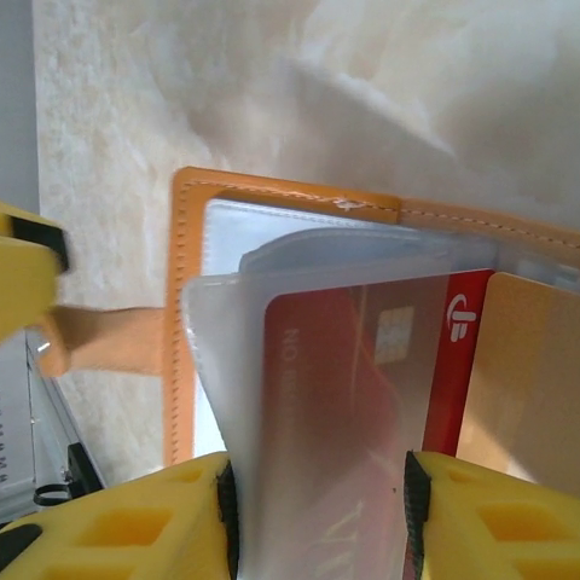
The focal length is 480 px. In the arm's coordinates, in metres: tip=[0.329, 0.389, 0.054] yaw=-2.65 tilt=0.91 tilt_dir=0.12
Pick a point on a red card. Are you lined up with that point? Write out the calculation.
Red card: pixel (347, 364)
Going straight down, the gripper lands at: (326, 474)
Offset right in the image ≈ 0.007 m
Offset up in the image ≈ 0.024 m
Image right, in the arm's axes = (cos(yaw), sin(yaw)) = (cos(-2.65), sin(-2.65)) = (-0.882, -0.472)
Image up, in the arm's axes = (-sin(yaw), cos(yaw)) = (0.472, -0.882)
Move = offset right × image right + offset up × image up = 0.007 × (-0.882, -0.472) + 0.024 × (0.472, -0.882) = (0.005, -0.024) m
Goal = tip + move = (0.329, 0.389) + (0.005, -0.024) = (0.334, 0.365) m
Length of the move = √(0.005² + (-0.024)²) = 0.025 m
Lined up (within 0.02 m)? 0.025 ≥ 0.02, so no
